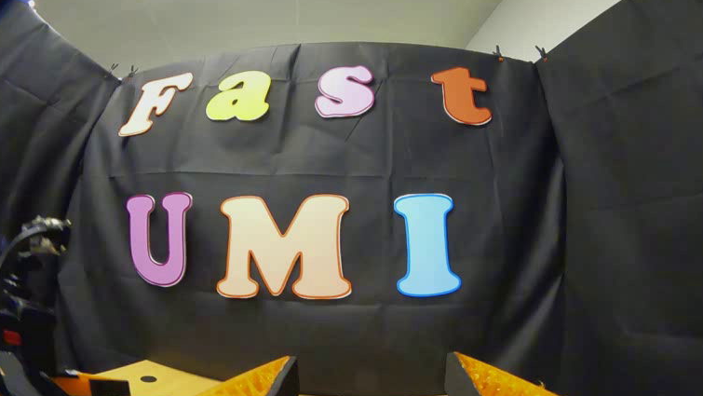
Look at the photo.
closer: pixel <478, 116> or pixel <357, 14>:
Pixel <478, 116>
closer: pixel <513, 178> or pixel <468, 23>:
Pixel <513, 178>
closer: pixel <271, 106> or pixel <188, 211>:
Pixel <188, 211>
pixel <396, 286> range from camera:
0.772 m
